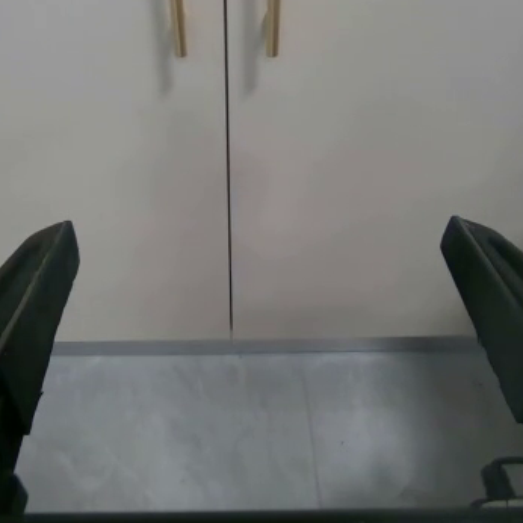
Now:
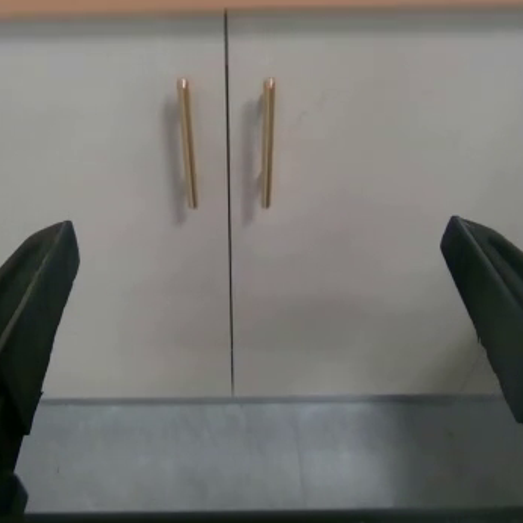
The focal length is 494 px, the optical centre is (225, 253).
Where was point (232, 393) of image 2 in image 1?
[230, 335]
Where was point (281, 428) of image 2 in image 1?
[287, 380]
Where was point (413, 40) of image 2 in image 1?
out of view
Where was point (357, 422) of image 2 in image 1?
[371, 372]
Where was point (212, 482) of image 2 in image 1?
[208, 439]
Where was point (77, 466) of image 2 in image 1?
[54, 422]
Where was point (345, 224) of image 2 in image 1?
[367, 96]
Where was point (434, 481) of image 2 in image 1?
[461, 436]
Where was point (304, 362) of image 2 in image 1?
[314, 293]
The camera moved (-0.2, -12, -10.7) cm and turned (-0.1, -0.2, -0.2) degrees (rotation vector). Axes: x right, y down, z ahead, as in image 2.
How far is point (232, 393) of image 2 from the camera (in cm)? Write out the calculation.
Same point in image 1: (230, 335)
Lens distortion: small
Without the rotation = (230, 335) rotated by (0.1, 0.2, 0.2) degrees = (231, 334)
Parallax in y = 334 − 393 = -59 px
Pixels from centre = 334 − 253 = 81 px
Depth = (focal length × move down − pixels from centre × move ahead) ÷ parallax = (494 × (-12) − 81 × (-10.7)) ÷ (-59) = (-5928 − (-866.7)) ÷ (-59) = -5061.3 ÷ (-59) = 85.8 cm
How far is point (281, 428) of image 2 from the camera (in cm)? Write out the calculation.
Same point in image 1: (287, 380)
Lens distortion: small
Without the rotation = (287, 380) rotated by (0.1, 0.2, 0.2) degrees = (288, 379)
Parallax in y = 379 − 428 = -49 px
Pixels from centre = 379 − 253 = 126 px
Depth = (focal length × move down − pixels from centre × move ahead) ÷ parallax = (494 × (-12) − 126 × (-10.7)) ÷ (-49) = (-5928 − (-1348.2)) ÷ (-49) = -4579.8 ÷ (-49) = 93.5 cm
